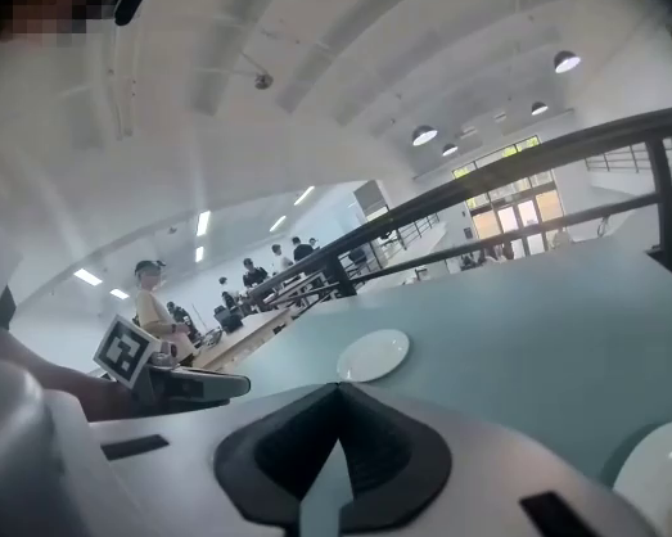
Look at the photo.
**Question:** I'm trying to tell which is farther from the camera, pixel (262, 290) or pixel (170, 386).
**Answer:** Pixel (262, 290).

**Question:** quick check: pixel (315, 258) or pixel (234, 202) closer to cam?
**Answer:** Pixel (315, 258).

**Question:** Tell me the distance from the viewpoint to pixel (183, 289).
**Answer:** 5.38 m.

